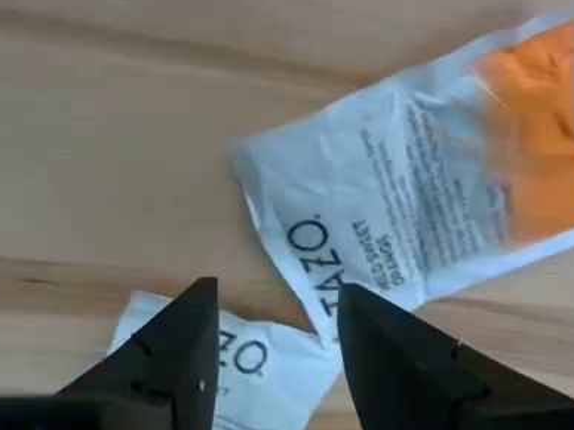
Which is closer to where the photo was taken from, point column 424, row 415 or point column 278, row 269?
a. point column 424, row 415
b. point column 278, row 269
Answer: a
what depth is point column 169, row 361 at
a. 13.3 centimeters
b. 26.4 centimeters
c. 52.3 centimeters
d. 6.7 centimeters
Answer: d
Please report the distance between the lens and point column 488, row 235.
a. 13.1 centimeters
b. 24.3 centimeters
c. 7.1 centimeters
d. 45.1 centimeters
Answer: a
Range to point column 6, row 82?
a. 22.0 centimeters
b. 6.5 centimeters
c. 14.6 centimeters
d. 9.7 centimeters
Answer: d
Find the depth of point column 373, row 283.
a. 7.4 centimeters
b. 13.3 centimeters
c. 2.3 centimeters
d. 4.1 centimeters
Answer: b
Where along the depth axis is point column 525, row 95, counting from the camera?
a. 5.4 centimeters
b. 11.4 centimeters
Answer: b
